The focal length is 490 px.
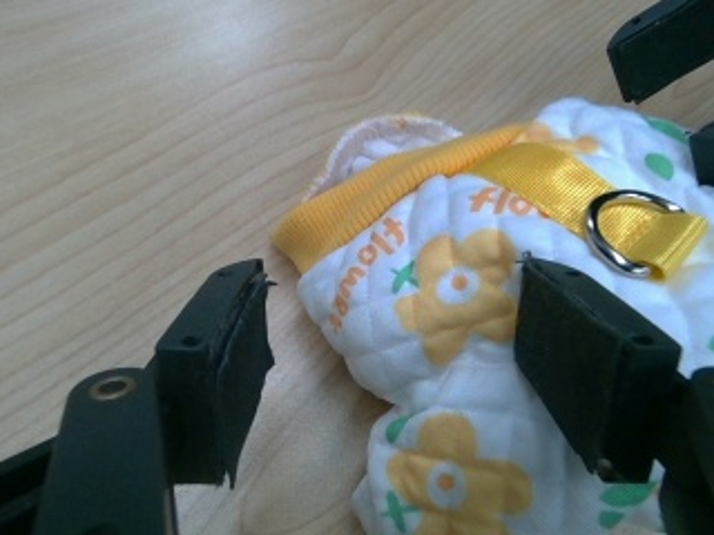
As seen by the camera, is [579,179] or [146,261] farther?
[146,261]

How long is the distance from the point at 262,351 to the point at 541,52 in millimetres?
219

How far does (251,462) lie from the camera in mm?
135

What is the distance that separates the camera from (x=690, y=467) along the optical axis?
63 millimetres

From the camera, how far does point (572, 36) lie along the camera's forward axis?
249mm

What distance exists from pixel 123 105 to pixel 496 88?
161 mm

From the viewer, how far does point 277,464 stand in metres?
0.136

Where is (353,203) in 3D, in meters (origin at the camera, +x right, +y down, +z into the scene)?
(-0.001, -0.018, 0.139)

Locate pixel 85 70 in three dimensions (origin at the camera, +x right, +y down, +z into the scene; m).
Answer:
(-0.112, -0.082, 0.196)

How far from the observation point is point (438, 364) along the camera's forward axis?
0.370 feet

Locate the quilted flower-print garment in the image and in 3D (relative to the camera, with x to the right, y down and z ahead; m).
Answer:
(476, 386), at (0.024, 0.024, 0.097)

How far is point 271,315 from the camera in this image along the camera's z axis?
0.157 metres

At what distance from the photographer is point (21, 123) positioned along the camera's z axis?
17.9 centimetres

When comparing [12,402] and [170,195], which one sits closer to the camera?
[12,402]

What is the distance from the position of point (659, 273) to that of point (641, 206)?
18 millimetres

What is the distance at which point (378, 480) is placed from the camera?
110 mm

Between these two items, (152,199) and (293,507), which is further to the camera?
(152,199)

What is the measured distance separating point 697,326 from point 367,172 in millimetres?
90
